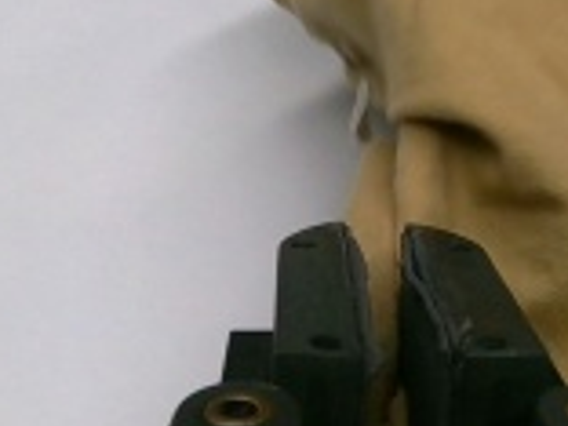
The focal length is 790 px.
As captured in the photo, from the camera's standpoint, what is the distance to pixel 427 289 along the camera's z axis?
0.095m

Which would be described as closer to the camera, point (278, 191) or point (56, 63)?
point (278, 191)

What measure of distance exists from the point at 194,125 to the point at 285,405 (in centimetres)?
18.7

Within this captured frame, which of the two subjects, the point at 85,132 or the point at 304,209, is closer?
the point at 304,209

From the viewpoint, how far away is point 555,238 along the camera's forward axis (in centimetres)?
12.3

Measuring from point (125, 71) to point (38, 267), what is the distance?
0.085 m

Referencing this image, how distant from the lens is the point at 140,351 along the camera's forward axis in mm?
197

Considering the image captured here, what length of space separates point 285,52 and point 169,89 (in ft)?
0.137

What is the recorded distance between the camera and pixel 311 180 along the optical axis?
23.3 centimetres

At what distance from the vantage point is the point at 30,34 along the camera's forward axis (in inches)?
11.44

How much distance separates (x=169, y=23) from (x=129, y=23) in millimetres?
15

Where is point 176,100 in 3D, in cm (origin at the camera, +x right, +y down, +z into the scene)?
(-3.4, -3.6, 26.1)

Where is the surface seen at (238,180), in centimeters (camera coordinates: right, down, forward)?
(-1.3, -0.9, 23.5)

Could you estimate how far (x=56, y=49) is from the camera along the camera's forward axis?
28.3 centimetres

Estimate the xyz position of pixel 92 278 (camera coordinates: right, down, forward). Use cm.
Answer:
(-5.1, 1.8, 21.3)

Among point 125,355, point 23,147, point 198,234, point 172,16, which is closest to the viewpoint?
point 125,355

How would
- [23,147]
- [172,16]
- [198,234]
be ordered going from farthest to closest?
[172,16] > [23,147] > [198,234]

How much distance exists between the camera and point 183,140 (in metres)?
0.248

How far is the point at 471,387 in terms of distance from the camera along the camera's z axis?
0.080m

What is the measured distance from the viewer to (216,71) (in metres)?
0.270

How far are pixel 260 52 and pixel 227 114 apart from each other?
0.108 ft

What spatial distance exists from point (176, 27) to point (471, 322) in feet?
0.734

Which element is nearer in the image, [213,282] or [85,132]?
[213,282]
